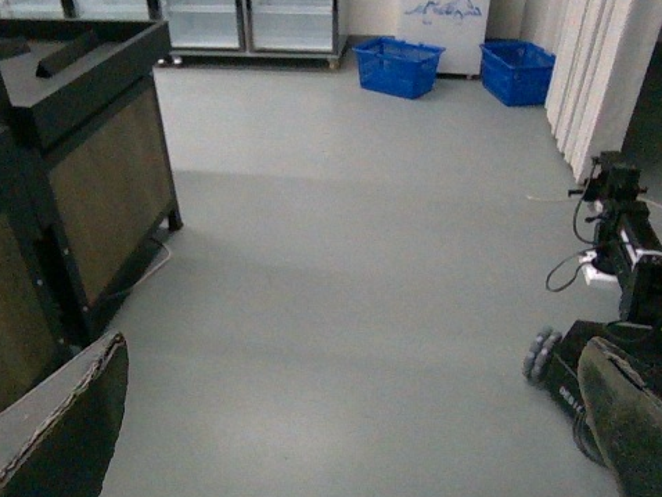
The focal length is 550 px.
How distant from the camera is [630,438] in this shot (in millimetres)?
89

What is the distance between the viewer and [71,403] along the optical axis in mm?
78

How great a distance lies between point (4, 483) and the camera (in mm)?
65

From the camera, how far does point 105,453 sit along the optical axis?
0.090 metres

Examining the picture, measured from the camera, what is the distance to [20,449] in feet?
0.226

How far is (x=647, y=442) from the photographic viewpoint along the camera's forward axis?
0.086 metres

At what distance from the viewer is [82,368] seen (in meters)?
0.084

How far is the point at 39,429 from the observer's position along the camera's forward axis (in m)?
0.072

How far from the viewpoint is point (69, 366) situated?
3.38 inches
